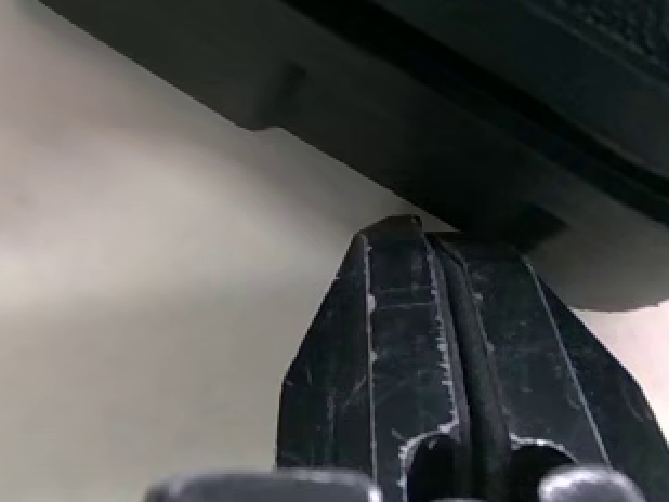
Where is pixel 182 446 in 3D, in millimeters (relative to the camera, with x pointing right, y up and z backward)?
(-16, -21, -92)

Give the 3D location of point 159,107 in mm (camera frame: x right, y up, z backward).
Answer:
(-21, 18, -105)

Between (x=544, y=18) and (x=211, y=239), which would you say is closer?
(x=544, y=18)

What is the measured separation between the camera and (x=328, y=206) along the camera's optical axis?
107 mm

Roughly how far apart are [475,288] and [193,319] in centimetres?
3.7

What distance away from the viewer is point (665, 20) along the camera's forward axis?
2.38 inches

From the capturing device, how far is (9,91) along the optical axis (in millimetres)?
101

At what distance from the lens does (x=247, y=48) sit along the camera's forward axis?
86 millimetres

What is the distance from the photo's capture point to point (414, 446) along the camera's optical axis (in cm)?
5.9

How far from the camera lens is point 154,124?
104 millimetres

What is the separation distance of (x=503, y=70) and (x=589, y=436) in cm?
3.0

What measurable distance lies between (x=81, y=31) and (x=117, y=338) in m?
0.039

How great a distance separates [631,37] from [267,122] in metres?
0.048

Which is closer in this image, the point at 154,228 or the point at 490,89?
the point at 490,89

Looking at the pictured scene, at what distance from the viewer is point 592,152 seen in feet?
0.242

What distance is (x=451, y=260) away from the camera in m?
0.078

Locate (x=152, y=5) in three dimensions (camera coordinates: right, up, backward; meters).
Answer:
(-0.019, 0.026, -0.090)

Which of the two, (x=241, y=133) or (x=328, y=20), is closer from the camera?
(x=328, y=20)

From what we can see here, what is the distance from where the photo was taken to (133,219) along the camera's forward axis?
99 mm

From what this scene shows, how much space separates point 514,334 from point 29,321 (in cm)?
5.3
